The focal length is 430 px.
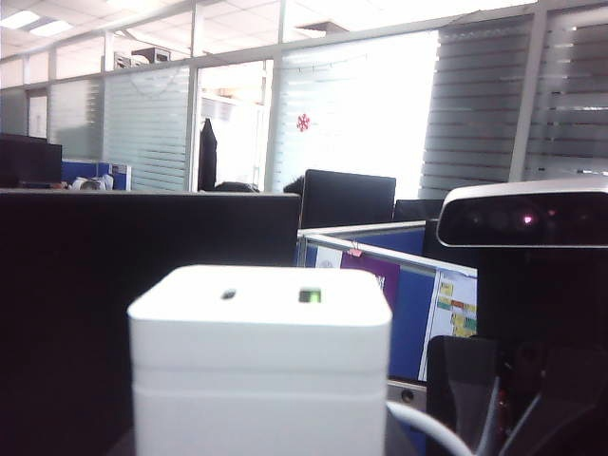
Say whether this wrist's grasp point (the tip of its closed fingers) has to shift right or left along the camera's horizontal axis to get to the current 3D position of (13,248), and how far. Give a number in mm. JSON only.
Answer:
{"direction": "left", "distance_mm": 221}

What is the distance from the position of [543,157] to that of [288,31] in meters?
1.535

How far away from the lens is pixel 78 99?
11.699 ft

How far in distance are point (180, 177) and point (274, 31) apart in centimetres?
110.4

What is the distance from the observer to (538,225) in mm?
171

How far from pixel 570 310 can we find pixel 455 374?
0.054m

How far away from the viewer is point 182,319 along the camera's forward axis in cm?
8.1

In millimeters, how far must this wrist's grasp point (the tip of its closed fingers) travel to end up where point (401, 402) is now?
130

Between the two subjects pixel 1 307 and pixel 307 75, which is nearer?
pixel 1 307

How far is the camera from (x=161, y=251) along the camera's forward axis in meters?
0.424

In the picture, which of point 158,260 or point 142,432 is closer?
point 142,432

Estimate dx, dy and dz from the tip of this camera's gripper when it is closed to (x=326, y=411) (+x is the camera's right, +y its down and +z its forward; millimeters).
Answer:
(12, -3, -11)

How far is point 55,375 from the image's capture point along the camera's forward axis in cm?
37.0

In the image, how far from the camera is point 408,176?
1.972m

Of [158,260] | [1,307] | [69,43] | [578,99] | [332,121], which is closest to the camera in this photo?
[1,307]

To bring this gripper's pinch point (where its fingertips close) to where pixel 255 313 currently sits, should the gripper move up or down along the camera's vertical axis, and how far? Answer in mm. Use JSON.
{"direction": "up", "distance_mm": 22}

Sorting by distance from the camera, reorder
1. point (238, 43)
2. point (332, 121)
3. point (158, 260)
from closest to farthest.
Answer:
point (158, 260) → point (332, 121) → point (238, 43)

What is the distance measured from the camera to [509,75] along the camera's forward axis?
173.0cm

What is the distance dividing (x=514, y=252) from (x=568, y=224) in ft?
0.081

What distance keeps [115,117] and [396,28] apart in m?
2.284

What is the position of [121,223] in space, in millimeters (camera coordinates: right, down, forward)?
(-173, -5, 393)

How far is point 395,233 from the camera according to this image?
100.9cm

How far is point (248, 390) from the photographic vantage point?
8.3 cm

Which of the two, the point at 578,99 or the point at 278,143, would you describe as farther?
the point at 278,143

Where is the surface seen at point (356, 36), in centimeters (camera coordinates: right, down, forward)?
(21.5, -93.3, 209.7)

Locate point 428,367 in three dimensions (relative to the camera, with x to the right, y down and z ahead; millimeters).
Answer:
(53, 63, 198)

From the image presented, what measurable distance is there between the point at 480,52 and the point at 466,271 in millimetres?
1464
